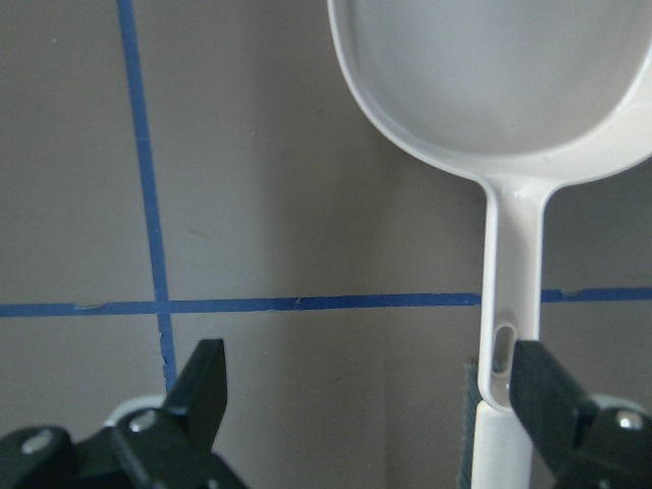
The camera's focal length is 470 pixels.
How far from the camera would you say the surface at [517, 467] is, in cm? The range from the camera to the surface at [517, 467] is 28.3 centimeters.
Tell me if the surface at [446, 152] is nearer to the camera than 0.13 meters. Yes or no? no
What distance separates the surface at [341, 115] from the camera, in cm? The distance from the camera to the surface at [341, 115] is 32.1 centimeters.
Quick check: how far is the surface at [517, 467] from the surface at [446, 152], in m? The actual distance between the surface at [517, 467] and the surface at [446, 152] is close to 0.202 meters.
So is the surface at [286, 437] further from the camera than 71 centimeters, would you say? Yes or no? no
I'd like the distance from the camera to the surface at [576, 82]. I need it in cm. The range from the camera to the surface at [576, 82] is 31.4 centimeters.
